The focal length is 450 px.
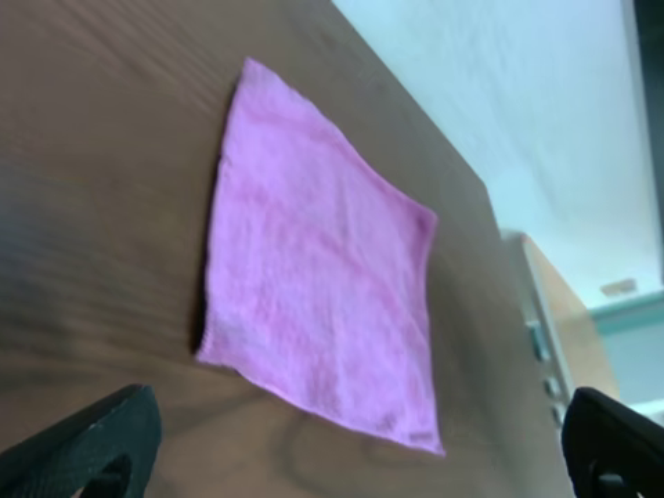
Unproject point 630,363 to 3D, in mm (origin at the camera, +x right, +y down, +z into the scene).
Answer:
(2064, 790, 2969)

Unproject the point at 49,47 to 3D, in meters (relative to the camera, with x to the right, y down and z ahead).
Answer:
(-0.143, -0.102, 0.235)

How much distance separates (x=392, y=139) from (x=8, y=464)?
600mm

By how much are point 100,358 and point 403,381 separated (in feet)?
0.94

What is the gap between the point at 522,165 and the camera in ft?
3.57

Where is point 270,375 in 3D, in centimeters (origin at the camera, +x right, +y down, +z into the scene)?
(-3.8, 7.9, 28.4)

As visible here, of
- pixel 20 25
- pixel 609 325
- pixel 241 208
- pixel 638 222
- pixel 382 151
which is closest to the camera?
pixel 20 25

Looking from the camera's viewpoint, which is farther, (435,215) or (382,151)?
(435,215)

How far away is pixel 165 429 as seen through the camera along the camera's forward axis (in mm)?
218

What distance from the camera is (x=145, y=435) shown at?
0.09 m

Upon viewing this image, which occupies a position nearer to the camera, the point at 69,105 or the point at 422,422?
the point at 69,105

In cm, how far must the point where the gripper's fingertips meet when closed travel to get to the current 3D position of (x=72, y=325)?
15.6

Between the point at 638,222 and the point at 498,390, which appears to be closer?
the point at 498,390

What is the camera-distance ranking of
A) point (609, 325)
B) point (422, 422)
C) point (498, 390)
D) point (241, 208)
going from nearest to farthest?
point (241, 208) → point (422, 422) → point (498, 390) → point (609, 325)

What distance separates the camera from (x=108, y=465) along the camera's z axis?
0.08 meters

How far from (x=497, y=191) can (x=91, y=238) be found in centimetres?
112.4

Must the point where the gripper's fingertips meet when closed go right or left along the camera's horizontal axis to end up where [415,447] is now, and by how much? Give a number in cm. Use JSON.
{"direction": "right", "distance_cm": 7.2}

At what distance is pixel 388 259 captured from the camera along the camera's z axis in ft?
1.59

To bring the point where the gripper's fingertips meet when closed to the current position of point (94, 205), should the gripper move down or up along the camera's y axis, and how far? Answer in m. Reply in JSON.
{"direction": "up", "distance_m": 0.055}

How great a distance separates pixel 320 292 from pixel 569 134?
90.6 cm

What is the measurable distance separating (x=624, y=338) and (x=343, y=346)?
133.95 inches

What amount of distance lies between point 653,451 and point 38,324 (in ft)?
0.69

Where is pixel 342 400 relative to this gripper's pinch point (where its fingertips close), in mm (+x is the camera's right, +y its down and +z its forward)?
(4, 79, 240)

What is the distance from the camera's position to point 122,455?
84mm

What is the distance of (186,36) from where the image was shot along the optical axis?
32.8 cm

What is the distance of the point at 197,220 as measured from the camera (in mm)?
278

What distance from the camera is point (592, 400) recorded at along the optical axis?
0.270ft
